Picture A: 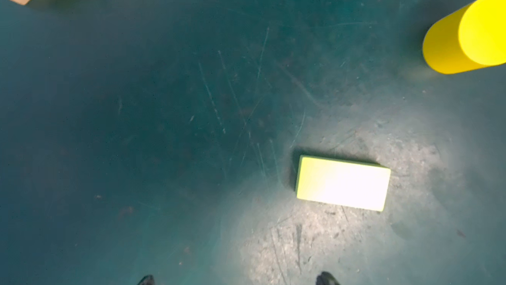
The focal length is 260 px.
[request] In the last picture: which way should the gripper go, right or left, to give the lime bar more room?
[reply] left
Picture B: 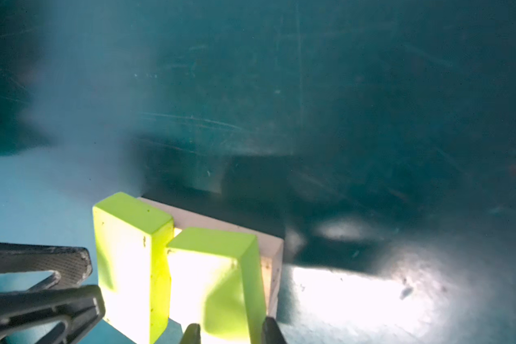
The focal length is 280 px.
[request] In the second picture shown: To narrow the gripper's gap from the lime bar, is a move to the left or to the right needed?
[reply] left
